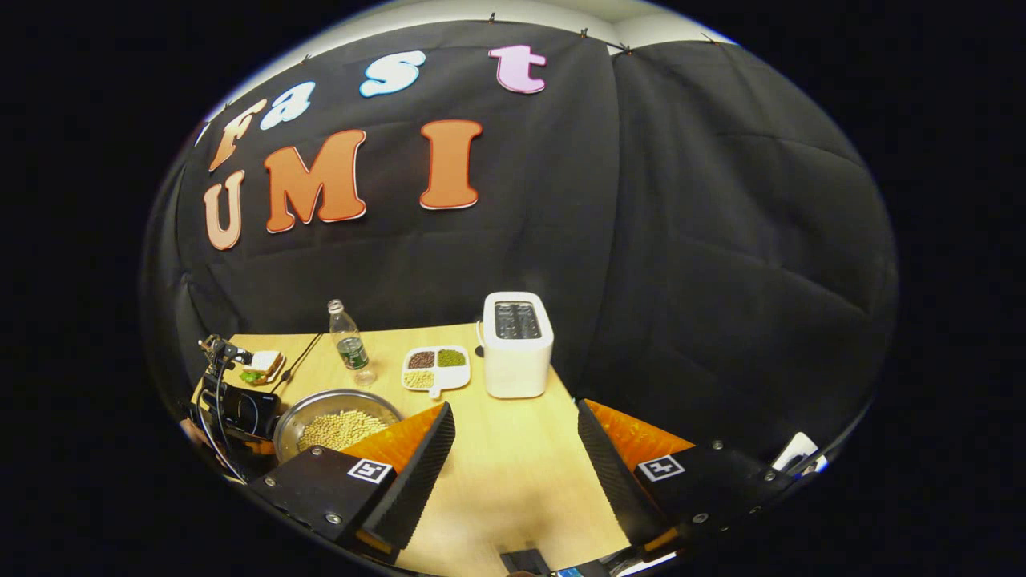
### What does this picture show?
It shows a fisheye view of an open gripper over a wooden table with food items and a white toaster, in front of a black curtain.

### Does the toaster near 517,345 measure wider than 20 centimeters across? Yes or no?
no

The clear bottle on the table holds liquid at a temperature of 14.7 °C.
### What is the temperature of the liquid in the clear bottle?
14.7 °C

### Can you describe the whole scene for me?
A two-fingered gripper reaches over a light wooden table holding a white toaster, a clear bottle, a divided tray of beans and a metal bowl of yellowish beans. A sandwich and some black equipment with cables are on the left. Behind the table hangs a black cloth with colourful letters on it.

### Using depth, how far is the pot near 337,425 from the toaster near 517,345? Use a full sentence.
The vector from the pot near 337,425 to the toaster near 517,345 has a length of 37.4 centimeters.

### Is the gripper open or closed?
The gripper is open.

